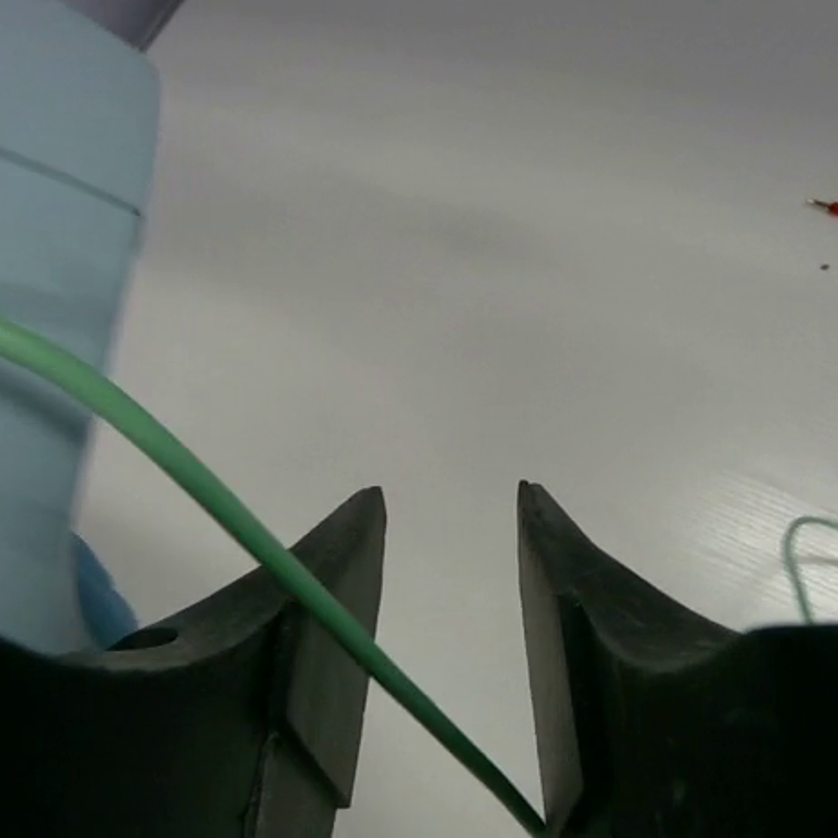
### Which direction and how far sideways to align the fingertips with the blue headband at <2, 296>? A rough figure will do.
left by 5 centimetres

### Report the depth value at the blue headband at <2, 296>. A rough figure will do.
8 centimetres

